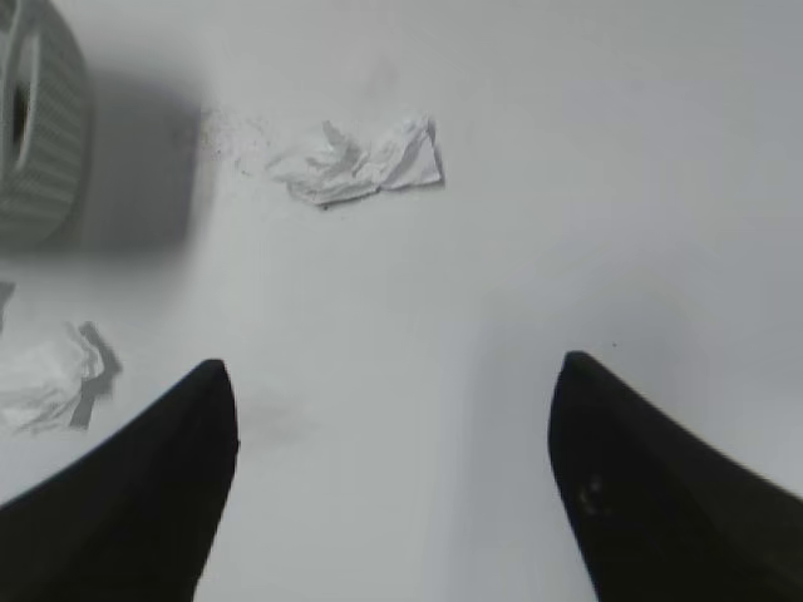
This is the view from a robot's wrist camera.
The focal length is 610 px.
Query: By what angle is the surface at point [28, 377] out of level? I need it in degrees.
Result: 39 deg
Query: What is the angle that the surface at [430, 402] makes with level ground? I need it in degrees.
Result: 0 deg
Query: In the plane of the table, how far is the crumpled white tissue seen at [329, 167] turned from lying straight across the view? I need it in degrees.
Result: 11 deg
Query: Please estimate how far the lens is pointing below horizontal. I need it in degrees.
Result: 88 deg
